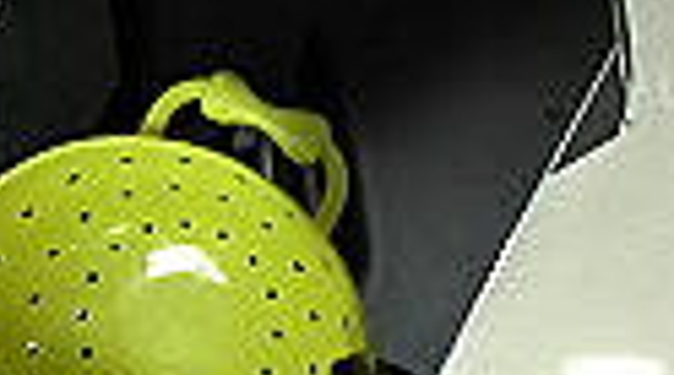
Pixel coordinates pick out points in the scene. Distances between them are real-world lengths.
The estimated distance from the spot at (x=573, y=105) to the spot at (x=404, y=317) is 0.20 meters.
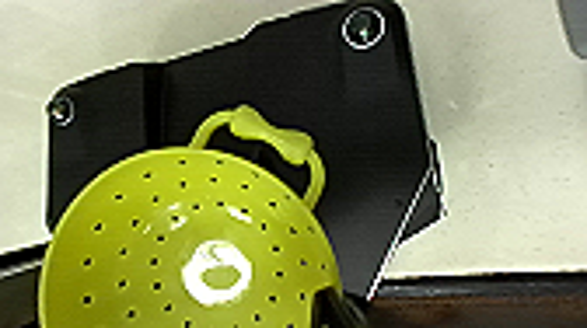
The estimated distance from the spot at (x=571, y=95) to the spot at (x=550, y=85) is 0.04 meters.
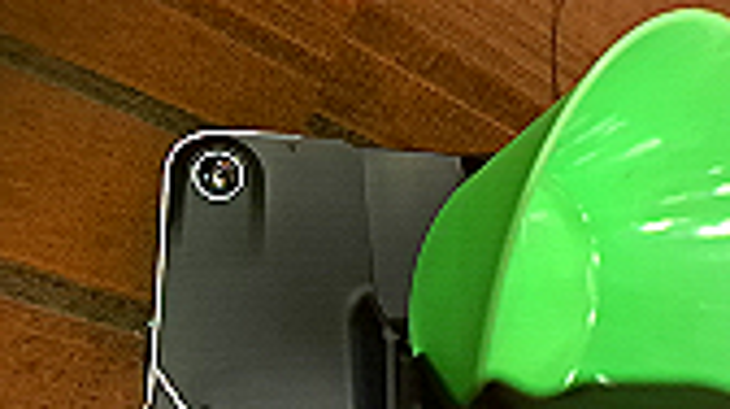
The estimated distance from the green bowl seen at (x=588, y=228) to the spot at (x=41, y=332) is 0.72 meters.
